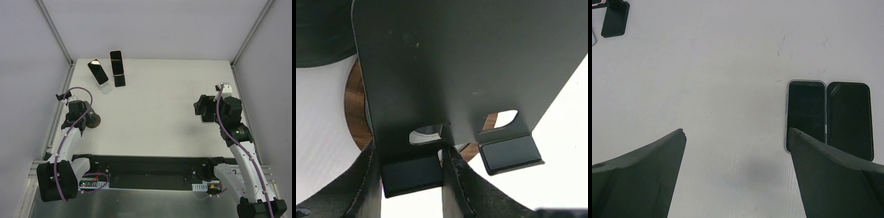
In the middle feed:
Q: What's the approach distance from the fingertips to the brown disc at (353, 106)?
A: The brown disc at (353, 106) is 0.039 meters ahead.
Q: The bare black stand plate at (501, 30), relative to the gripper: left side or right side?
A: Right for the bare black stand plate at (501, 30).
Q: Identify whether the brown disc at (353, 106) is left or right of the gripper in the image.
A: Left, that's it.
